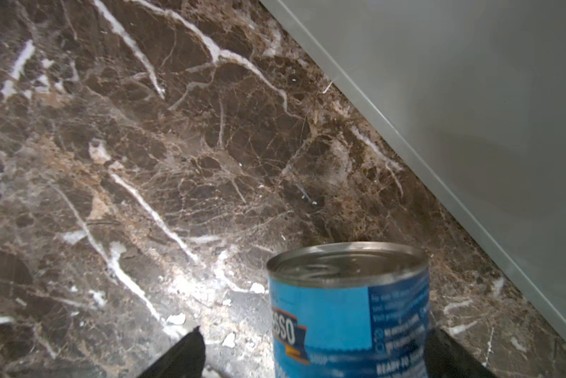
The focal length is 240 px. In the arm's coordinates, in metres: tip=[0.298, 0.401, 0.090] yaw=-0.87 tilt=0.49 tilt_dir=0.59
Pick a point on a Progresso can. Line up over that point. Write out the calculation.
Progresso can: pixel (350, 293)
Spot straight below the gripper: (313, 341)
Offset right in the picture ~ 0.014 m
Offset up in the picture ~ 0.018 m
Picture right, in the arm's axes = (cos(yaw), sin(yaw)) = (cos(-0.87), sin(-0.87)) = (0.645, -0.764)
Picture up, in the arm's axes = (-sin(yaw), cos(yaw)) = (0.764, 0.645)
Move = offset right * picture right + offset up * picture up = 0.014 * (0.645, -0.764) + 0.018 * (0.764, 0.645) = (0.023, 0.001) m
New position = tip + move = (0.298, 0.401) + (0.023, 0.001) = (0.321, 0.402) m
Length of the move = sqrt(0.023**2 + 0.001**2) = 0.023 m
Lined up before moving (within 0.02 m)? 0.023 >= 0.02, so no
